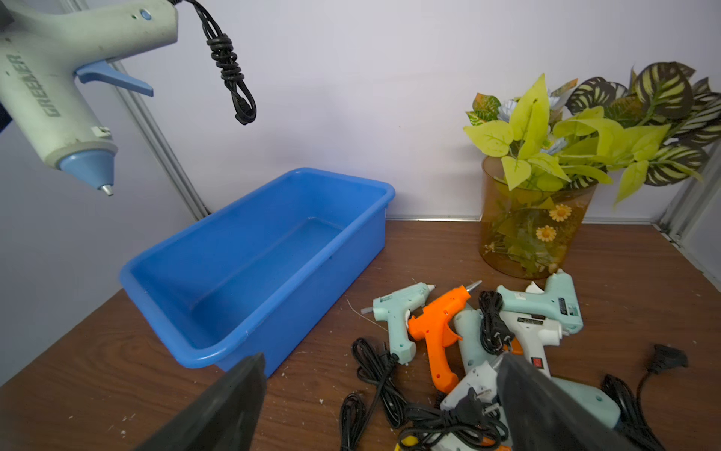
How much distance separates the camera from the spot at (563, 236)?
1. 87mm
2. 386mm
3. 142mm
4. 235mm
2

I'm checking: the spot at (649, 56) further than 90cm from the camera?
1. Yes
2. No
2

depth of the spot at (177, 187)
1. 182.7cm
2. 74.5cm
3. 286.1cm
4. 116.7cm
2

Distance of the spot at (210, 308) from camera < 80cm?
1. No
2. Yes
2

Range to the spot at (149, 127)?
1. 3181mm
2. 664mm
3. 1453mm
2

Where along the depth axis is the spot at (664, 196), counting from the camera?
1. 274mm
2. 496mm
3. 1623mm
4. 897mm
2

